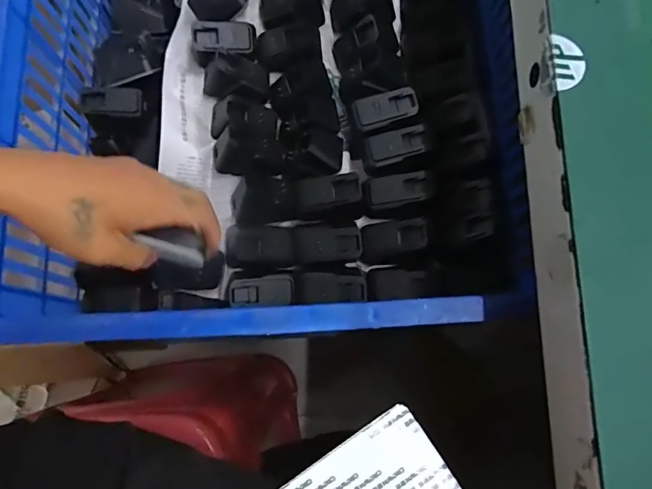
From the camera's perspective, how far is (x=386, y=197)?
1.543ft

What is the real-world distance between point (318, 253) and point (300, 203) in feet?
0.168

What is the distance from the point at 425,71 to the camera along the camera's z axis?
521mm

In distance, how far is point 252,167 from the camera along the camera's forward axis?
1.573ft

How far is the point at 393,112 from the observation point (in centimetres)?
47.9

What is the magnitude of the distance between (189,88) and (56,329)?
291mm

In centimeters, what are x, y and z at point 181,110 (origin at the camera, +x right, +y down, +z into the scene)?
(-15.2, -14.0, 50.1)

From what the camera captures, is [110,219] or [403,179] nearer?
[110,219]

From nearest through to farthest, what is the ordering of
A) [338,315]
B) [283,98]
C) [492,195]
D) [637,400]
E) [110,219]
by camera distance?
1. [637,400]
2. [110,219]
3. [338,315]
4. [492,195]
5. [283,98]

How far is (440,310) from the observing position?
0.349 metres

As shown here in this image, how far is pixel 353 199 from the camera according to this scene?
0.449m

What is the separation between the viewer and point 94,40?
56.1 cm

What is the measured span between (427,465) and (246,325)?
0.495 ft

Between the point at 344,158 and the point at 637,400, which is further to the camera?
the point at 344,158

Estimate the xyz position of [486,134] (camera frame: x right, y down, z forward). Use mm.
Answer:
(159, -109, 474)

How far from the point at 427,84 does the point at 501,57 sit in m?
0.077

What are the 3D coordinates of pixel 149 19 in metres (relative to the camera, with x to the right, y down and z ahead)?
(-0.207, -0.263, 0.561)

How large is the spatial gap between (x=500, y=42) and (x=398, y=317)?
0.314 m

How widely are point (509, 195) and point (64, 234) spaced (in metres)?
0.372

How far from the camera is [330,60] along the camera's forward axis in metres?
0.536

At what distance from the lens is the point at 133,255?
1.104 ft

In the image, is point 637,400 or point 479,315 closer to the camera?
point 637,400

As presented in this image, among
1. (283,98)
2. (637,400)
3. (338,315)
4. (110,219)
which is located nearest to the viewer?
(637,400)
